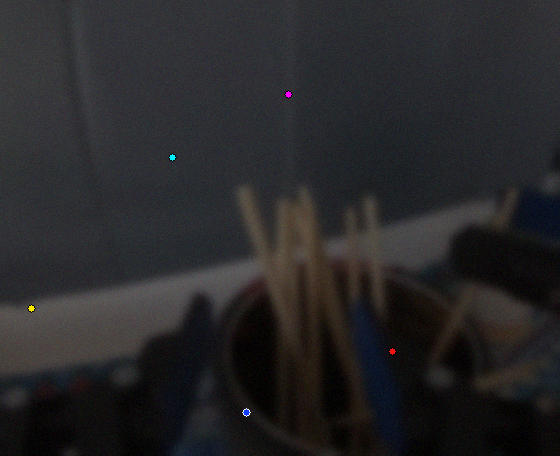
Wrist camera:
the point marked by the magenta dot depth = 14.2 in.
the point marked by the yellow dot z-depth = 13.9 in.
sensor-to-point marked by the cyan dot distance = 13.6 in.
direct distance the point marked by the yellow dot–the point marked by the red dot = 16.1 in.
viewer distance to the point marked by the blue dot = 4.2 in.
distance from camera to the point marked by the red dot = 3.5 in.
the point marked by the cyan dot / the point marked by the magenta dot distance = 5.0 in.
